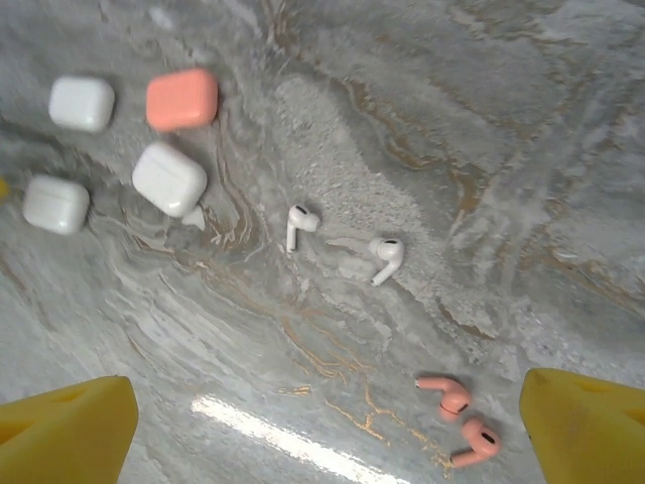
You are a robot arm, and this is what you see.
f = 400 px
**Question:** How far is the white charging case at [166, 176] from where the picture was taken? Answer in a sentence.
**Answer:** It's 0.29 m away.

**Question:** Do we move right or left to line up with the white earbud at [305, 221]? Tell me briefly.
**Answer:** Going by the photo, left.

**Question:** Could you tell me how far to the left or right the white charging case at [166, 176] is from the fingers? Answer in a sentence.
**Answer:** That's 0.12 m left.

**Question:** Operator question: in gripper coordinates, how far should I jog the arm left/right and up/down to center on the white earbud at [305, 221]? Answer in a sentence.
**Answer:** Go 0.01 m left and 0.03 m down.

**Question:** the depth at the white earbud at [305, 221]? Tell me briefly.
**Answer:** 0.26 m, roughly.

